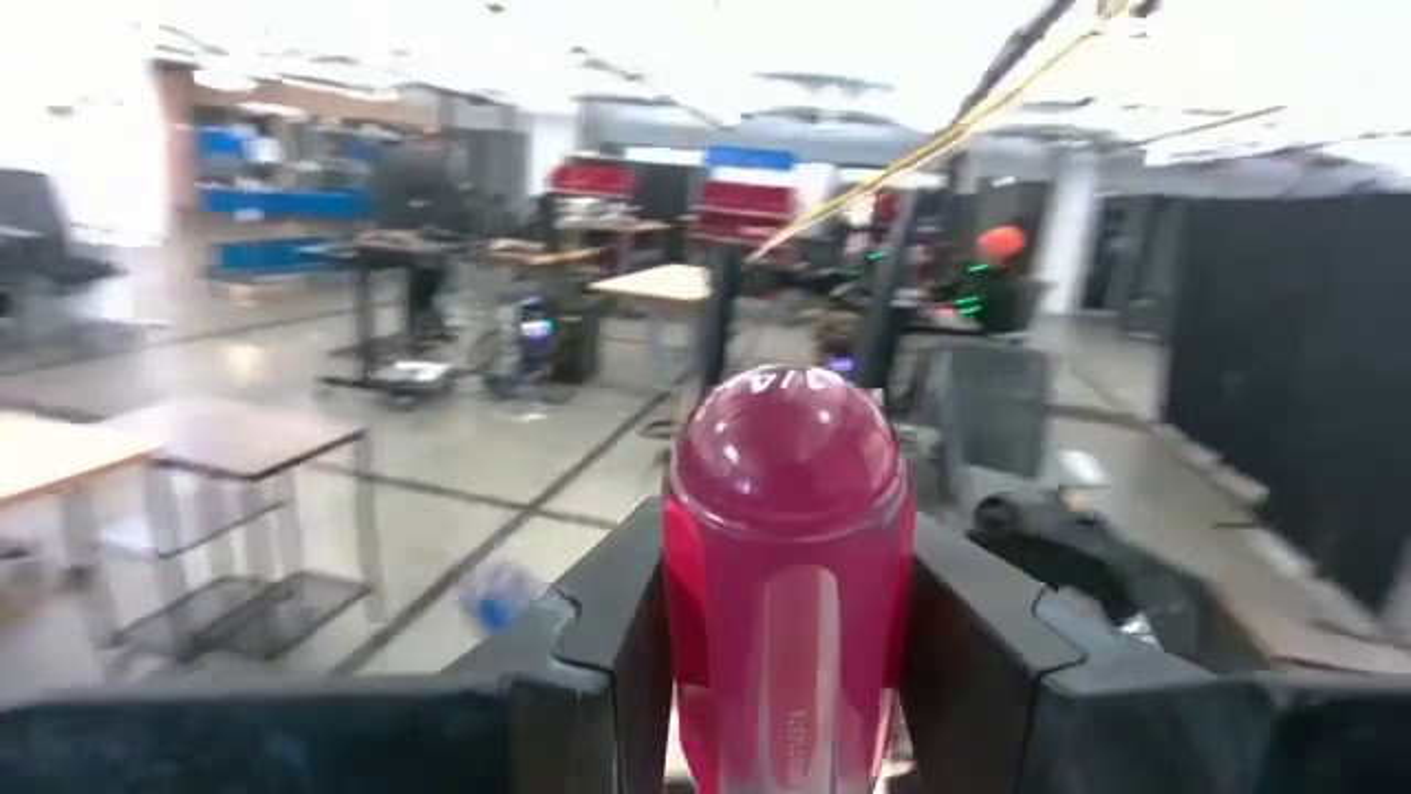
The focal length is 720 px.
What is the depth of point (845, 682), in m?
0.080
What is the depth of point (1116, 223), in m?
5.250
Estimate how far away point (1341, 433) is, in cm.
308.7
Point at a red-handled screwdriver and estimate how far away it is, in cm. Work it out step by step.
Position in the image: (788, 550)
Opposite edges: (666, 578), (909, 578)
Size in pixels = 909 − 666 = 243 px
Physical size ≈ 2.8 cm
Distance = focal length × physical size ÷ size in pixels = 720 × 2.8 ÷ 243 = 8.3 cm
